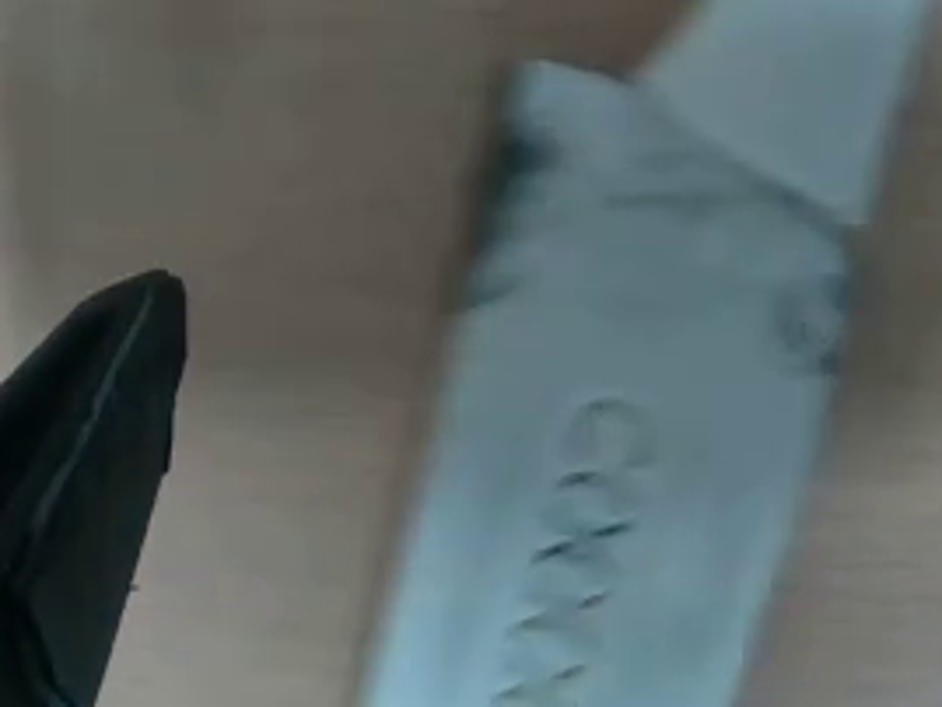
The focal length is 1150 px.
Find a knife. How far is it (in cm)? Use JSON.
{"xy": [635, 393], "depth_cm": 12.3}
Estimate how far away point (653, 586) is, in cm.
12.6
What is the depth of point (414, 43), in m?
0.12
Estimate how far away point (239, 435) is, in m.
0.13
